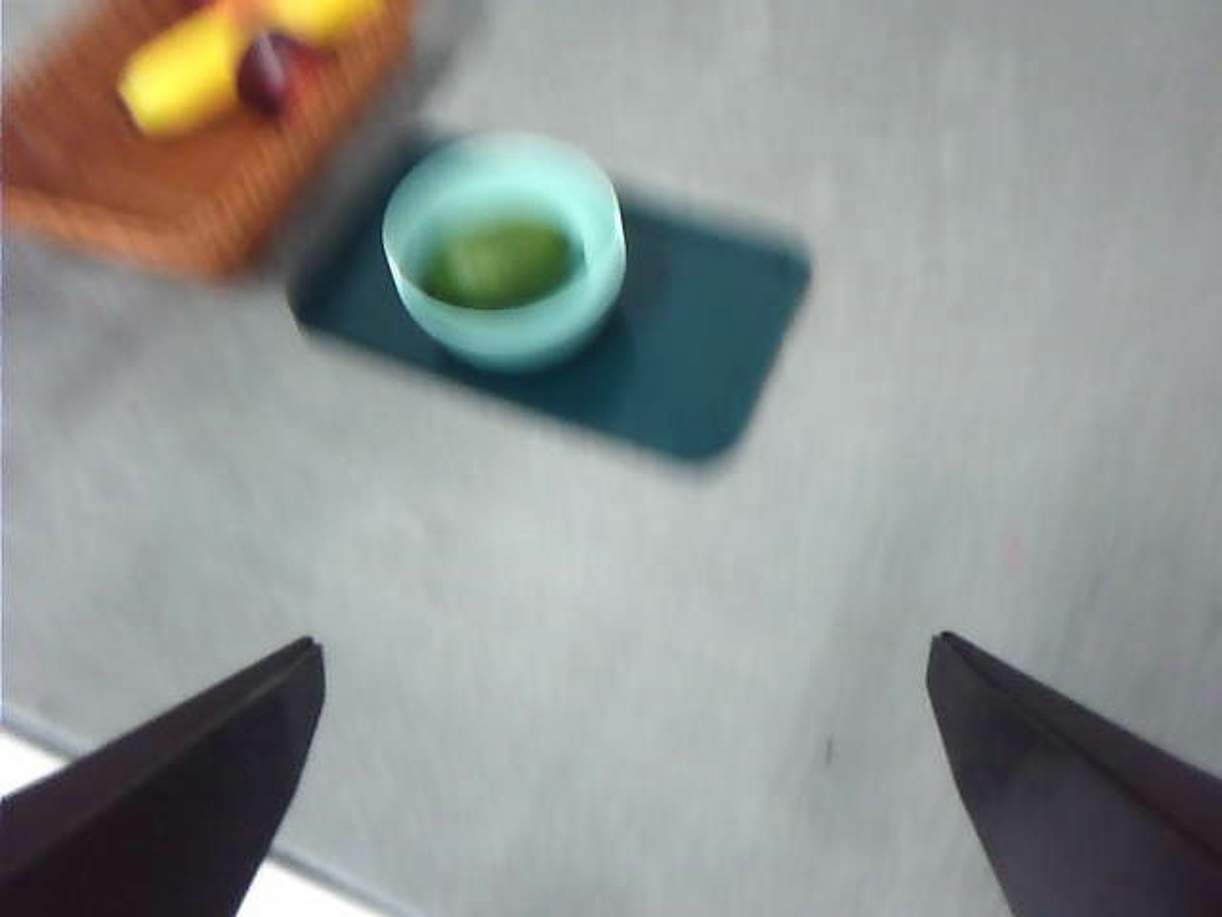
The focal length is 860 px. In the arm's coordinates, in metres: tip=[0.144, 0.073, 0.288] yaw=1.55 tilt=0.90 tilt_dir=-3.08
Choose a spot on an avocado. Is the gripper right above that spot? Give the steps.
Avocado: pixel (495, 264)
Where the gripper would land: (688, 857)
Error right in the picture ≈ -0.088 m
Error up in the picture ≈ 0.264 m
Picture right, in the arm's axes = (cos(yaw), sin(yaw)) = (cos(1.55), sin(1.55)) = (0.021, 1.000)
Picture up, in the arm's axes = (-sin(yaw), cos(yaw)) = (-1.000, 0.021)
Move = error right × picture right + error up × picture up = -0.088 × (0.021, 1.000) + 0.264 × (-1.000, 0.021) = (-0.266, -0.082) m
Goal = tip + move = (0.144, 0.073) + (-0.266, -0.082) = (-0.122, -0.009) m
Distance to move = √((-0.266)² + (-0.082)²) = 0.278 m
Lined up (within 0.02 m)? 0.278 ≥ 0.02, so no
